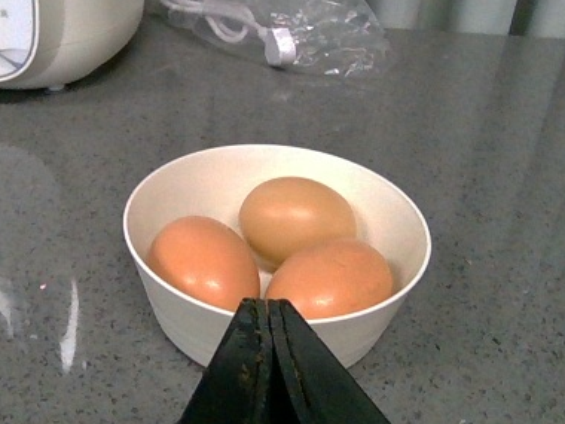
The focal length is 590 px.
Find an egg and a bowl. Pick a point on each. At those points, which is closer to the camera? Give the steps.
Egg: pixel (199, 256), depth: about 22.3 cm
Bowl: pixel (210, 182), depth: about 28.0 cm
Comparison: 22.3 < 28.0
Closer to the camera: egg
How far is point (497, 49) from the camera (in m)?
0.583
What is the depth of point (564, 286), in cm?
27.6
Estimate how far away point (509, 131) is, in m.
0.422
